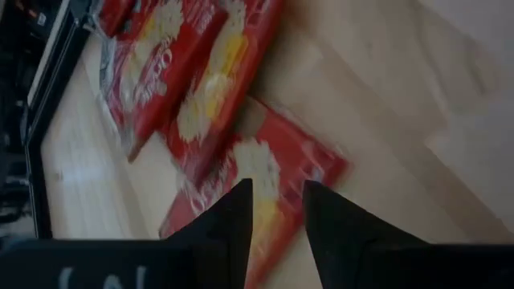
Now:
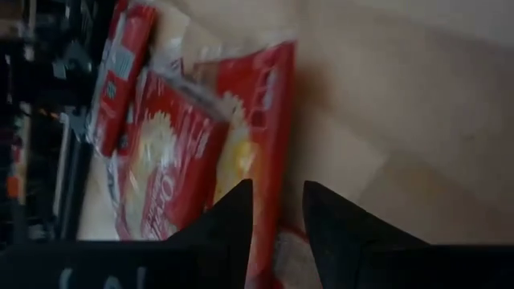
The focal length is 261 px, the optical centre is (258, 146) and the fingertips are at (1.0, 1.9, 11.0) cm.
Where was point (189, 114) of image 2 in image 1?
[200, 1]
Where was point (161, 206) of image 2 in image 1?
[157, 71]
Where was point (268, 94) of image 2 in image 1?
[266, 2]
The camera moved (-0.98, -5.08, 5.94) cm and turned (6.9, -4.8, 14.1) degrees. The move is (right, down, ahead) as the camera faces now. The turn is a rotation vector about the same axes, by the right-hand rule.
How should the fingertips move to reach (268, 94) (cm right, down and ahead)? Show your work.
Same point in image 1: (266, 2)
Lens distortion: small
With the camera's turn undone = (266, 2) rotated by (-6.9, 4.8, -14.1) degrees = (257, 40)
Parallax in y = 40 - 94 = -54 px
Pixels from centre = 40 - 146 = -106 px
Depth = (focal length * move down - pixels from centre * move ahead) / parallax = (261 * (-5.08) - (-106) * 5.94) / (-54) = (-1325.88 - (-629.64)) / (-54) = -696.24 / (-54) = 12.9 cm
Right of the camera = (x - centre x) * depth / focal length = (268 - 258) * 12.9 / 261 = 0.5 cm
Down from the camera = (y - centre y) * depth / focal length = (94 - 146) * 12.9 / 261 = -2.6 cm
Offset = (right, down, depth) - fingertips = (0.5, -2.6, 12.9) - (1.0, 1.9, 11.0) = (-0.5, -4.5, 1.9) cm
Between the fingers? no
